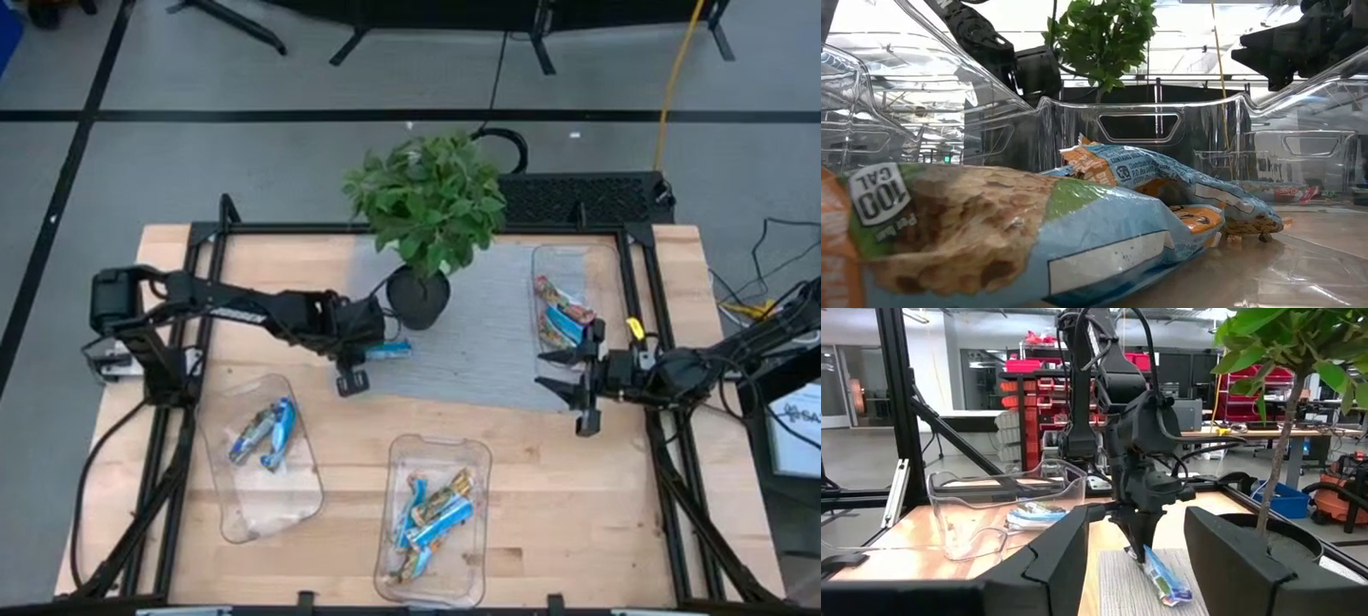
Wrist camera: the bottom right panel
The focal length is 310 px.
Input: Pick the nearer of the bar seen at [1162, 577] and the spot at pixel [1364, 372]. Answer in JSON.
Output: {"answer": "spot at pixel [1364, 372]"}
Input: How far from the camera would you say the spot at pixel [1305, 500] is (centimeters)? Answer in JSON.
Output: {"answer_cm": 245.2}
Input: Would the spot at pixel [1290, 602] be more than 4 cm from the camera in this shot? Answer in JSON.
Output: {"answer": true}
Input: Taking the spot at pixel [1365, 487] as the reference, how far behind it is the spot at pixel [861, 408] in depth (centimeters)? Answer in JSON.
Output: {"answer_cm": 219.8}
